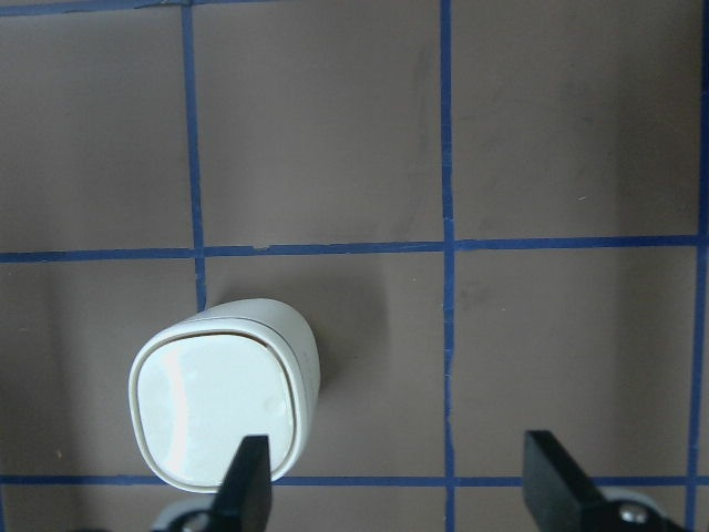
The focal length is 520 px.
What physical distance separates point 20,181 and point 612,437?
62.7 cm

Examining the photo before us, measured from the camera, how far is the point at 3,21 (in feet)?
1.58

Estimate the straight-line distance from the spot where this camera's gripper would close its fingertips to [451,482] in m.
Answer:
0.40

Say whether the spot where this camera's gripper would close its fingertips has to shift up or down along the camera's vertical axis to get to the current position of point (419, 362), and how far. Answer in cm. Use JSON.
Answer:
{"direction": "down", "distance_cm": 3.7}

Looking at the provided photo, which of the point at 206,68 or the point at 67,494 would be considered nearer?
the point at 206,68

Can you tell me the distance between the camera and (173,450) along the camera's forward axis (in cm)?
38.0

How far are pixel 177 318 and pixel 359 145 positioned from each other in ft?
0.81

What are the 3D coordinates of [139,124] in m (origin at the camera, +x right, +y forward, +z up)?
(-0.206, 0.487, 0.134)

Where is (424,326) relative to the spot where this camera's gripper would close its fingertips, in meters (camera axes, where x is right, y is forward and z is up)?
(0.054, 0.336, -0.001)

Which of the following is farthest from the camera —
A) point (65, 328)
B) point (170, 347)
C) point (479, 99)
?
point (65, 328)

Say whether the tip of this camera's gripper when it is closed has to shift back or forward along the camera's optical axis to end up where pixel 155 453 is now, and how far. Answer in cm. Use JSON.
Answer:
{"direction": "forward", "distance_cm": 22.2}

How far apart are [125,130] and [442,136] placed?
299 millimetres

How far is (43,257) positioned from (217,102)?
23.3 centimetres

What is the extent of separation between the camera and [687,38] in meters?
0.45

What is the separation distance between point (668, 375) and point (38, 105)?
653 millimetres

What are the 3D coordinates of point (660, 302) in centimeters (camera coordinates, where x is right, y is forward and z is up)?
(28.4, 48.0, -3.4)

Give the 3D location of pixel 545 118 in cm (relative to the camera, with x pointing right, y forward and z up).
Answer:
(17.1, 46.6, 13.4)

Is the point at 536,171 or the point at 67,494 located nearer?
the point at 536,171

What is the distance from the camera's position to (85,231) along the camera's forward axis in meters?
0.50

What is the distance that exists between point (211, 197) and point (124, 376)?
0.667 feet

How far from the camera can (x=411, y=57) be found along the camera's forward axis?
467mm

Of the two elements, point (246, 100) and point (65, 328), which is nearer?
point (246, 100)

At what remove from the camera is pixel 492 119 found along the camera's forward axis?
46.9 cm

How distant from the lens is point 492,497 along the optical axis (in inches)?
20.20

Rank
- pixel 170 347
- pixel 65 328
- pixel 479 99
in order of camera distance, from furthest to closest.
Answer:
pixel 65 328, pixel 479 99, pixel 170 347

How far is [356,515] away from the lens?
52.4 centimetres

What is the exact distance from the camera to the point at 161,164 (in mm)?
491
